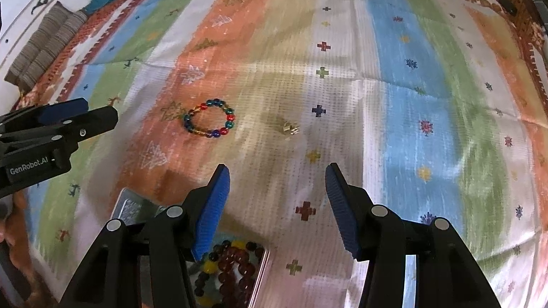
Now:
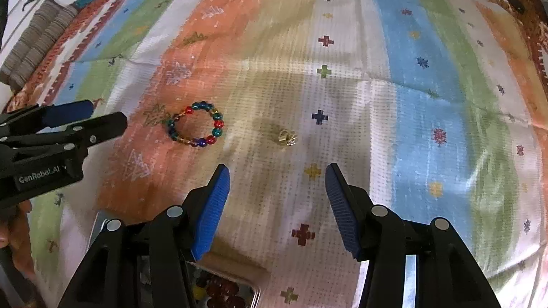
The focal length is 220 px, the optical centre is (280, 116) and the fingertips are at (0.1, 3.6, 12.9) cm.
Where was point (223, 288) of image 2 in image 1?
[235, 256]
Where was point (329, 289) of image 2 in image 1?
[330, 260]
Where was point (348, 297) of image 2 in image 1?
[347, 266]
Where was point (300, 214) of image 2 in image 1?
[303, 192]
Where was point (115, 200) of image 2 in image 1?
[132, 187]
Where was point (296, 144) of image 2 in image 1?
[299, 134]
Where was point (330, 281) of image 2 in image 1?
[331, 252]
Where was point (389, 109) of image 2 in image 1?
[379, 104]
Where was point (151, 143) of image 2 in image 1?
[168, 135]
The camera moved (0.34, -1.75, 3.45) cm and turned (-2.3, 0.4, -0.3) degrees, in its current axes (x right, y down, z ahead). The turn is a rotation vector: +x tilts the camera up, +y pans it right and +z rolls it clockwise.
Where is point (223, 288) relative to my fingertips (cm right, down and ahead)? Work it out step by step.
In image 1: (235, 256)
Lens distortion: too large to triangulate
Depth by eye ~ 13.5 cm
Right of the camera ~ -4.7 cm
Down from the camera ~ 14.1 cm
Offset = (right, down, depth) - fingertips = (-4.7, 14.1, 13.5) - (0.1, 3.6, 12.9) = (-4.8, 10.5, 0.6) cm
Would closing now pinch that exact spot? no
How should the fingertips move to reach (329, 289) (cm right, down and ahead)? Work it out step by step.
In image 1: (330, 260)
Lens distortion: too large to triangulate
Depth by eye ~ 13.4 cm
Right of the camera ~ 3.9 cm
Down from the camera ~ 14.0 cm
Offset = (right, down, depth) - fingertips = (3.9, 14.0, 13.4) - (0.1, 3.6, 12.9) = (3.8, 10.4, 0.5) cm
Would closing now pinch that exact spot? no
